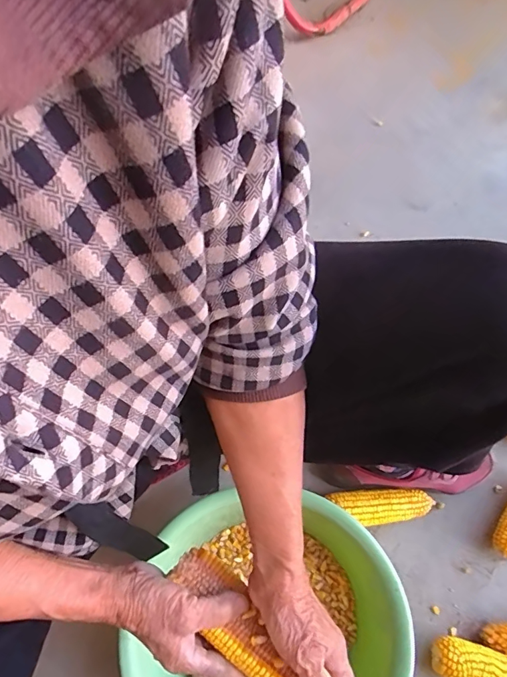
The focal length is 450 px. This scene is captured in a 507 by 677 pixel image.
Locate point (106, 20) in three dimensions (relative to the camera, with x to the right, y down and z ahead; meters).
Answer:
(-0.035, -0.073, 0.115)

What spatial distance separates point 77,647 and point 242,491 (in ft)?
1.590

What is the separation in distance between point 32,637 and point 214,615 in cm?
16.9

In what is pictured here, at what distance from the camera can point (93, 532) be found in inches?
13.61

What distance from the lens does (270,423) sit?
1.062 ft

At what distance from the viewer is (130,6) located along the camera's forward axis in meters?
0.114

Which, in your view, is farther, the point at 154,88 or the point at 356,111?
the point at 356,111

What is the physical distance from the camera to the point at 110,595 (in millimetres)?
336

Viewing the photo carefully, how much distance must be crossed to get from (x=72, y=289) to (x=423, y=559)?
0.683 m

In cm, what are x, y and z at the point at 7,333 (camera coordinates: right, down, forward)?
(-8.6, -0.1, 15.6)

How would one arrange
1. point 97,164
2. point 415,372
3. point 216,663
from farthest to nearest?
point 216,663, point 415,372, point 97,164

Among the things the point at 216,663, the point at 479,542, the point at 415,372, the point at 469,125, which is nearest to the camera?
the point at 415,372

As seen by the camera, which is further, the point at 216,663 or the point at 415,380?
the point at 216,663

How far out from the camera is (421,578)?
0.637m

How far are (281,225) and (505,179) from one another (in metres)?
0.874

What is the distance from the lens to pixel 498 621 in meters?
0.602

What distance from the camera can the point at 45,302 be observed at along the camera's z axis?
165 millimetres

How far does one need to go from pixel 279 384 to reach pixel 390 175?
0.820m

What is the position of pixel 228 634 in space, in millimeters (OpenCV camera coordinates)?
(-22, 253, 355)

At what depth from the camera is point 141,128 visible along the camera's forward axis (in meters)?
0.139

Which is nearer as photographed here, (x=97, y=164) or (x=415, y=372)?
(x=97, y=164)

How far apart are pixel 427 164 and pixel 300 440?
0.822m

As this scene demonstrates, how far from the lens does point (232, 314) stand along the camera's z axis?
0.250 metres
